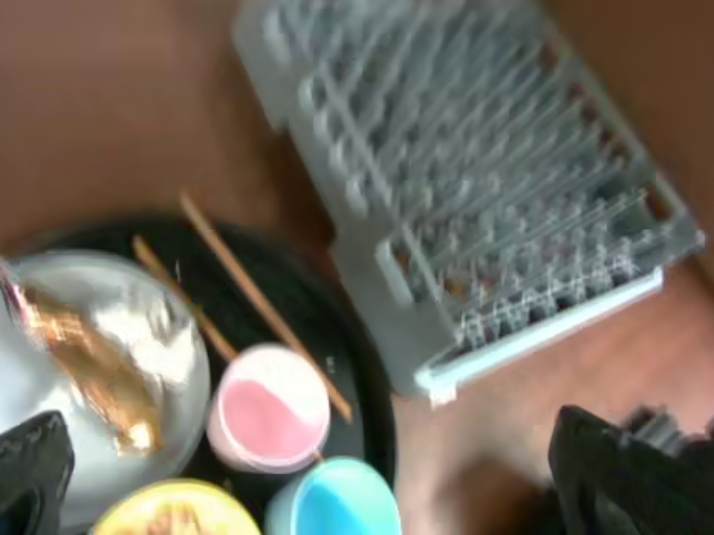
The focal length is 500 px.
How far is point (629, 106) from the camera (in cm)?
81.5
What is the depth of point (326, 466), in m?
0.331
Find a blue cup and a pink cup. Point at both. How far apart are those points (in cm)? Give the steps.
Blue cup: pixel (335, 502), depth ≈ 35.2 cm
Pink cup: pixel (271, 405), depth ≈ 34.7 cm
Gap in the image plane ≈ 8.4 cm
Depth gap = 35.2 - 34.7 = 0.5 cm
Straight-line distance = √(gap in the image plane² + depth gap²) = √(8.4² + 0.5²) = 8.4 cm
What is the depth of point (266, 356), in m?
0.346
